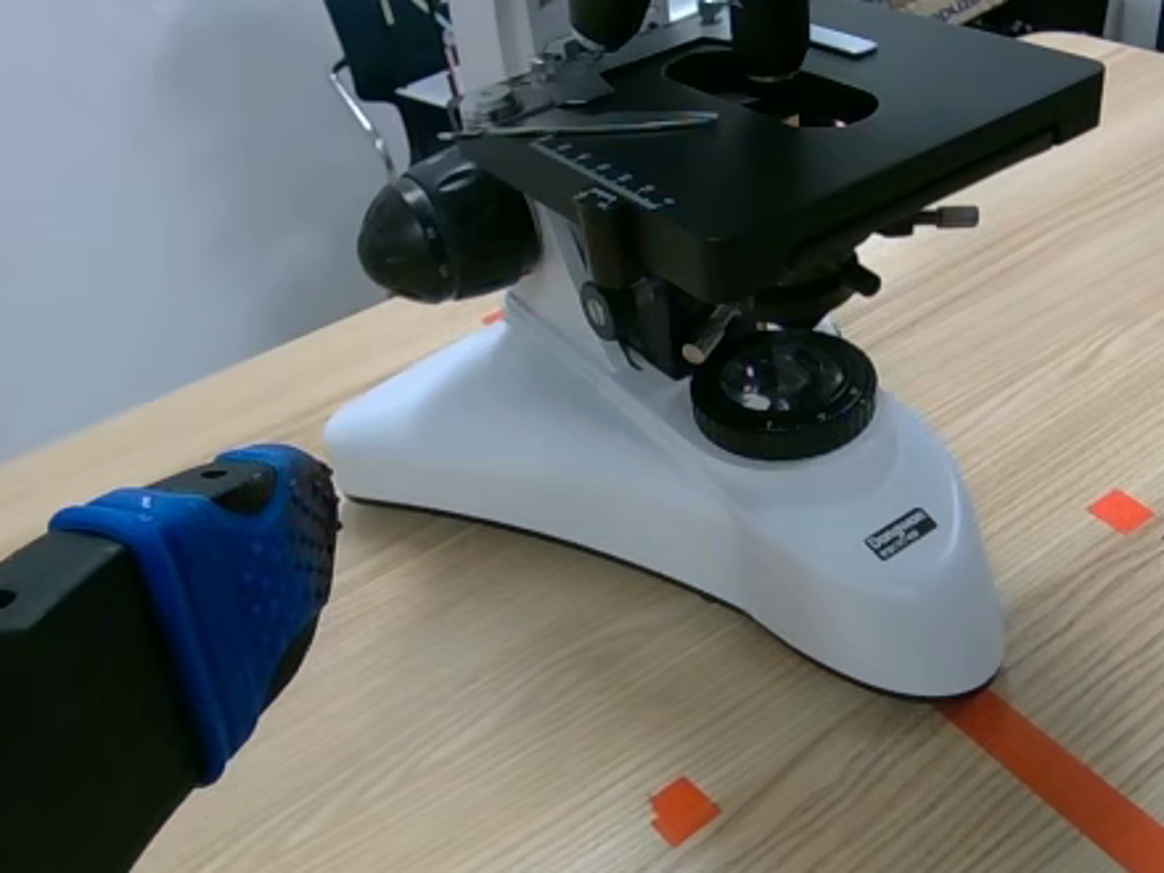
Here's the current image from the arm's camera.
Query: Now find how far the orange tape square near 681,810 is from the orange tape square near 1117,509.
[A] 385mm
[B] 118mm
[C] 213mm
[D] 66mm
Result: C
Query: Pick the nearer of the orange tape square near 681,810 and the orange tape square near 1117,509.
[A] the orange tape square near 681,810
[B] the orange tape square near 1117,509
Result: A
